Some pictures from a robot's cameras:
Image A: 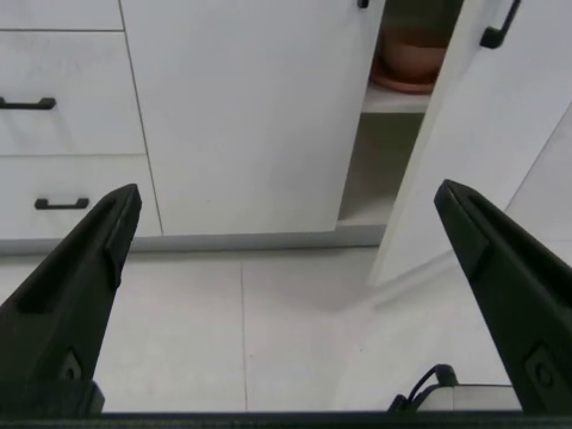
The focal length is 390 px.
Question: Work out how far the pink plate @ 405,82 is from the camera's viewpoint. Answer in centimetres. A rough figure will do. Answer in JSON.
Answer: {"answer_cm": 79}

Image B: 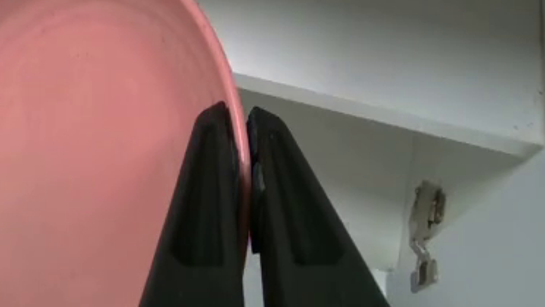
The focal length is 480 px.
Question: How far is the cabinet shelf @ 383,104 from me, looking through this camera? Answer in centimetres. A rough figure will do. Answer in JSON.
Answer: {"answer_cm": 33}

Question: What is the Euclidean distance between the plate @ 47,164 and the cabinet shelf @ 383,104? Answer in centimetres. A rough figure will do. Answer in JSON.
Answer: {"answer_cm": 23}

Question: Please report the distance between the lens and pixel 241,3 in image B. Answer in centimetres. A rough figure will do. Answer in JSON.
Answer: {"answer_cm": 36}

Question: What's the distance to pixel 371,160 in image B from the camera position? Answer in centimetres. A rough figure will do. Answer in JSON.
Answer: {"answer_cm": 60}

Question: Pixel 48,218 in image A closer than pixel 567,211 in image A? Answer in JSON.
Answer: {"answer": true}

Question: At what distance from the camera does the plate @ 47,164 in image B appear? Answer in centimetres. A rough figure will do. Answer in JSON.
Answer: {"answer_cm": 16}

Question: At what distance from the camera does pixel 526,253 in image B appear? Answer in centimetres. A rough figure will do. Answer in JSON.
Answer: {"answer_cm": 33}

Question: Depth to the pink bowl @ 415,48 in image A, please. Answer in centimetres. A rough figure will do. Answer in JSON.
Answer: {"answer_cm": 76}

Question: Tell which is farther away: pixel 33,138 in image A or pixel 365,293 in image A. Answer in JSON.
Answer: {"answer": "pixel 365,293 in image A"}

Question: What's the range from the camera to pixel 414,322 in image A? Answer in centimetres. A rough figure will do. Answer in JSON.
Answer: {"answer_cm": 86}

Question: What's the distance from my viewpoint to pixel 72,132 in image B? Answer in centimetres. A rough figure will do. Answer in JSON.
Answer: {"answer_cm": 15}

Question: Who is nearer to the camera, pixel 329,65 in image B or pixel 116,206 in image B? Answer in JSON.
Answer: {"answer": "pixel 116,206 in image B"}

